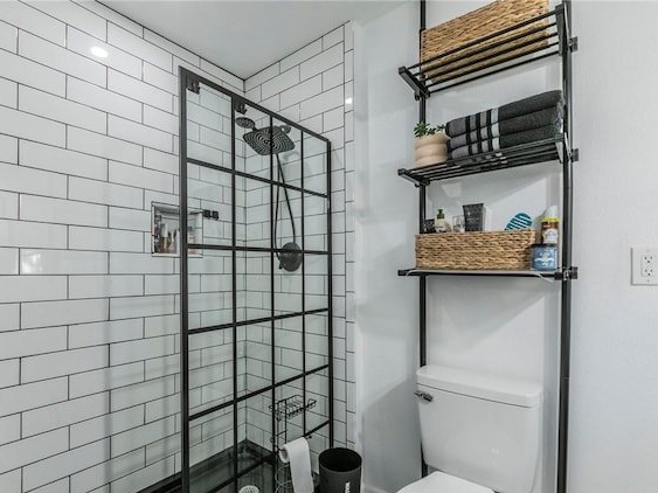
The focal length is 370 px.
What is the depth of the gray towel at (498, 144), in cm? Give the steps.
Opposite edges: (448, 154), (560, 130)
Real span ≈ 36.4 cm
Span in the image = √((560 − 448)² + (154 − 130)²) = 115 px
Depth = focal length × real span ÷ span in the image = 370 × 36.4 ÷ 115 = 117.1 cm
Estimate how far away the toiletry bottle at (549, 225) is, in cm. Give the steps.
Opposite edges: (550, 206), (549, 244)
Real span ≈ 12.1 cm
Span in the image = √((550 − 549)² + (244 − 206)²) = 38 px
Depth = focal length × real span ÷ span in the image = 370 × 12.1 ÷ 38 = 117.8 cm
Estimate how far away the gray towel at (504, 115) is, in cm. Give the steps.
Opposite edges: (445, 130), (562, 95)
Real span ≈ 39.1 cm
Span in the image = √((562 − 445)² + (130 − 95)²) = 122 px
Depth = focal length × real span ÷ span in the image = 370 × 39.1 ÷ 122 = 118.6 cm
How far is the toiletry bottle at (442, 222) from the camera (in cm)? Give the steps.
Opposite edges: (442, 208), (442, 232)
Real span ≈ 8.9 cm
Span in the image = 232 − 208 = 24 px
Depth = focal length × real span ÷ span in the image = 370 × 8.9 ÷ 24 = 137.2 cm
